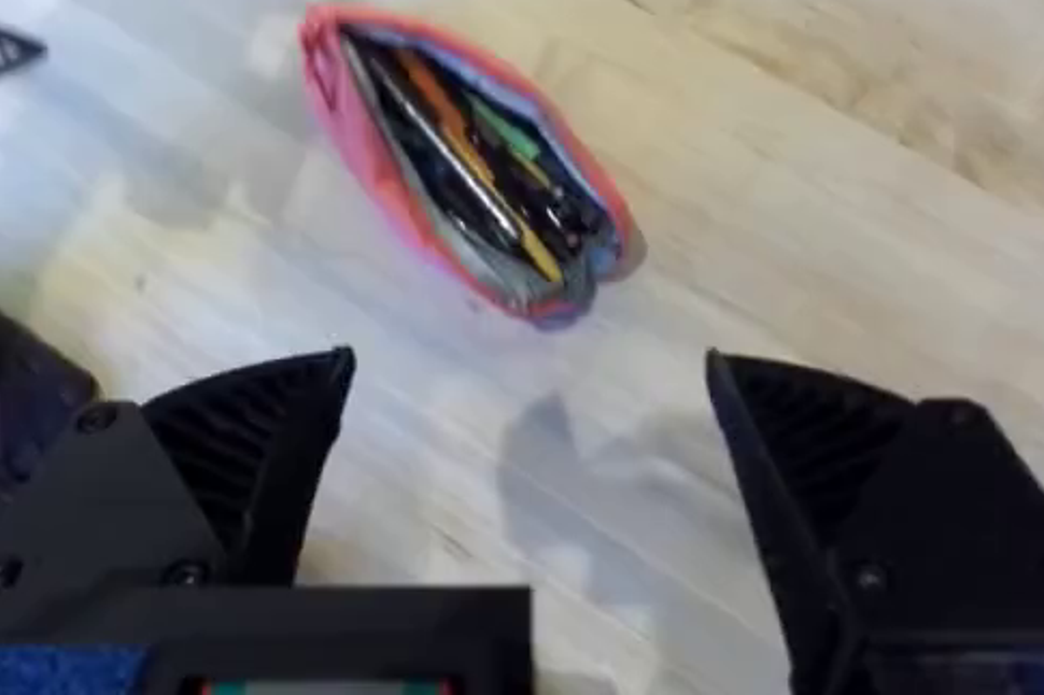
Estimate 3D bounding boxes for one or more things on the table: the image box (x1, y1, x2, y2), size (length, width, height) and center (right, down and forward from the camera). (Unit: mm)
1. pink pencil case: [299, 4, 635, 321], [196, 97, 102], [-32, -99, 428] mm

